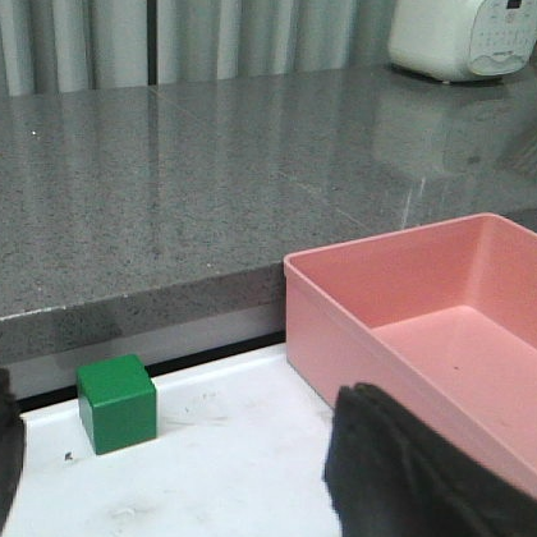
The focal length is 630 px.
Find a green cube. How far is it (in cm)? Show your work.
Pixel: (116, 390)
Opposite edges: (107, 361), (128, 445)
Size in the image = √((128 − 107)² + (445 − 361)²) = 87 px
Actual size ≈ 6.4 cm
Distance = focal length × actual size / size in the image = 630 × 6.4 / 87 = 46.3 cm
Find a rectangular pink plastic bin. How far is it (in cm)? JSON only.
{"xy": [466, 316], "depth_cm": 62.4}
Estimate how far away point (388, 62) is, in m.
1.254
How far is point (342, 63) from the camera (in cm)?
121.5
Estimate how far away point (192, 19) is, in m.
1.077
